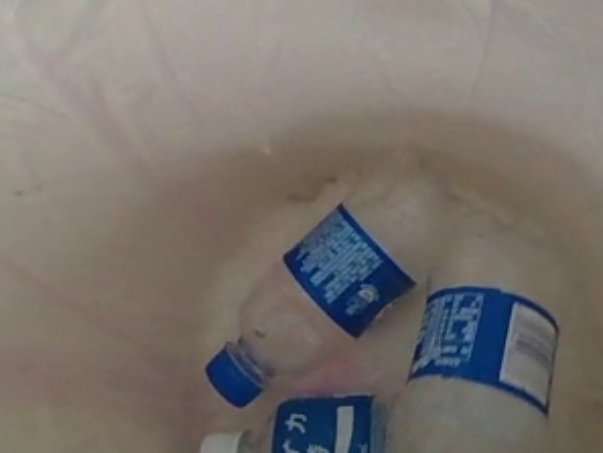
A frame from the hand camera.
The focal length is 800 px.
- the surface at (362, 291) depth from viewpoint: 34.9 centimetres
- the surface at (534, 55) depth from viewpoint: 24.6 centimetres
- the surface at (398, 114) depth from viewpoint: 34.4 centimetres
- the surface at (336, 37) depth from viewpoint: 29.9 centimetres
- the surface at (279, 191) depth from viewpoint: 41.7 centimetres
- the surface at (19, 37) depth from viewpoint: 25.1 centimetres
